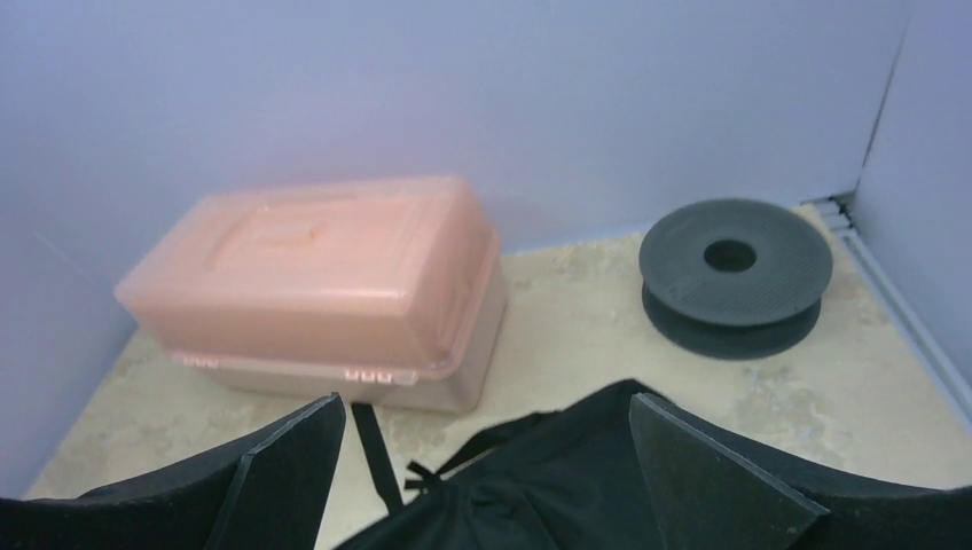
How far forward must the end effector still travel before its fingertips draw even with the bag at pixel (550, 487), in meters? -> 0.108 m.
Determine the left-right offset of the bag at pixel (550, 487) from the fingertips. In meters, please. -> 0.051 m to the right.
